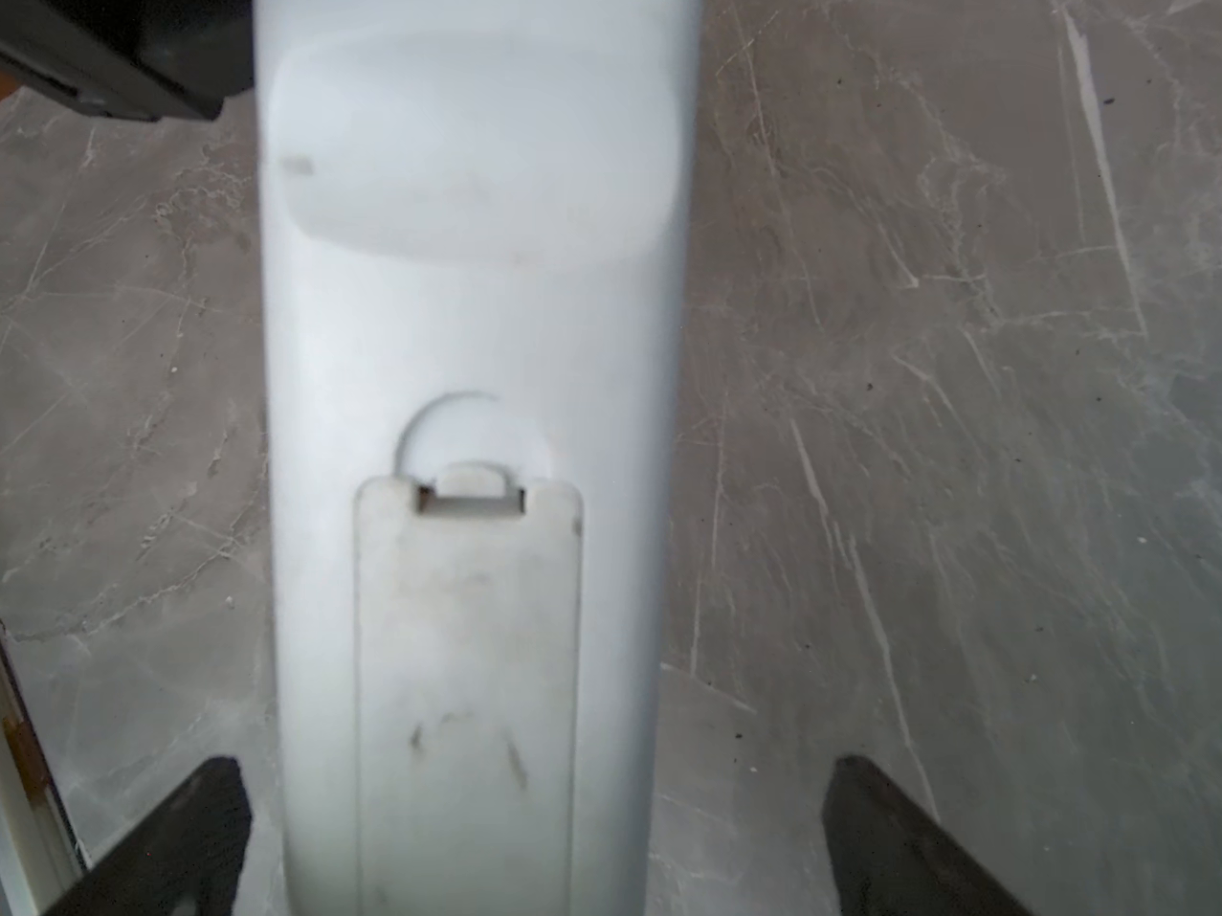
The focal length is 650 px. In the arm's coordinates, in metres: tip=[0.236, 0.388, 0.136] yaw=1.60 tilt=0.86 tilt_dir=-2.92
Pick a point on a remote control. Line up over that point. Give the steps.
Remote control: at (462, 563)
Spot straight below the gripper: (537, 789)
Gap right in the picture ≈ 0.000 m
Gap up in the picture ≈ 0.024 m
Picture right, in the arm's axes = (cos(yaw), sin(yaw)) = (cos(1.60), sin(1.60)) = (-0.029, 1.000)
Picture up, in the arm's axes = (-sin(yaw), cos(yaw)) = (-1.000, -0.029)
Move = gap right · picture right + gap up · picture up = 0.000 · (-0.029, 1.000) + 0.024 · (-1.000, -0.029) = (-0.024, -0.001) m
Goal = tip + move = (0.236, 0.388) + (-0.024, -0.001) = (0.212, 0.387) m
Distance to move = √((-0.024)² + (-0.001)²) = 0.024 m
Lined up to begin with (within 0.02 m)? 0.024 ≥ 0.02, so no
